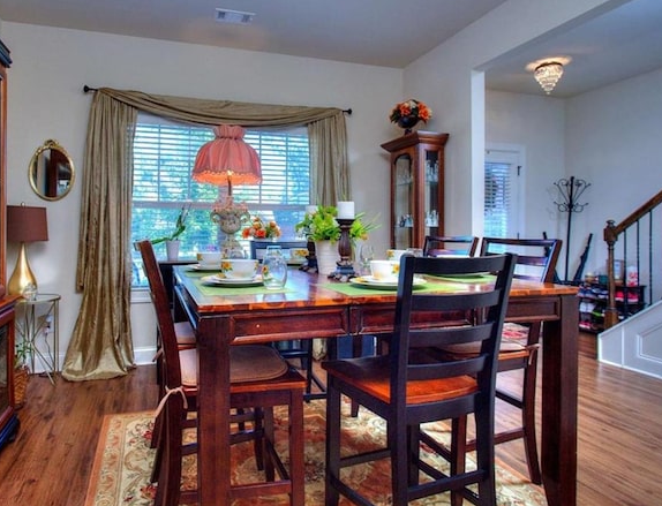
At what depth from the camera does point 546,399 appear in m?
1.76

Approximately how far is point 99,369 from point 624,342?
4139 mm

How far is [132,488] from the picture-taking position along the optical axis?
1990 mm

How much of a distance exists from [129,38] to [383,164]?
8.19ft

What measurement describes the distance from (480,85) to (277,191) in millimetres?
1942

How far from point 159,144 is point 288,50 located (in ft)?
4.65

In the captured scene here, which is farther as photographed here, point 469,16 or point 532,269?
point 532,269

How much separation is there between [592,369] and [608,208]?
2546 mm

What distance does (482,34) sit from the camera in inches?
141

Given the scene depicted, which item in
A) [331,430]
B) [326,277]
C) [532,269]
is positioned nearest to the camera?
[331,430]

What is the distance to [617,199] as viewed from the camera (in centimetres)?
539

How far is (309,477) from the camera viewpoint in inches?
81.6

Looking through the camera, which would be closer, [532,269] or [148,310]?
[148,310]

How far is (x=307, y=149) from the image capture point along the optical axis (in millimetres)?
4407

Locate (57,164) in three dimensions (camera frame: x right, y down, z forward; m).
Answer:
(-2.18, -0.71, 3.71)

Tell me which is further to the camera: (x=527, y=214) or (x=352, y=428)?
(x=527, y=214)

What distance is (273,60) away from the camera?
428 cm

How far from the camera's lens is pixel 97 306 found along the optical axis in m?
3.70

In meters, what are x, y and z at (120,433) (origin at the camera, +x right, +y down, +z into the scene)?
(-1.12, 0.97, 2.52)

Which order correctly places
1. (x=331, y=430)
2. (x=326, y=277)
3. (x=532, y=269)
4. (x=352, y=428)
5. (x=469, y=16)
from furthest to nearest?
1. (x=532, y=269)
2. (x=469, y=16)
3. (x=352, y=428)
4. (x=326, y=277)
5. (x=331, y=430)

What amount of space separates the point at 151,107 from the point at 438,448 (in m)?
3.34

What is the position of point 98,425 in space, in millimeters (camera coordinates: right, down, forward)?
(-1308, 972, 2657)

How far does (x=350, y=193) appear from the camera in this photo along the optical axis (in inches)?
175
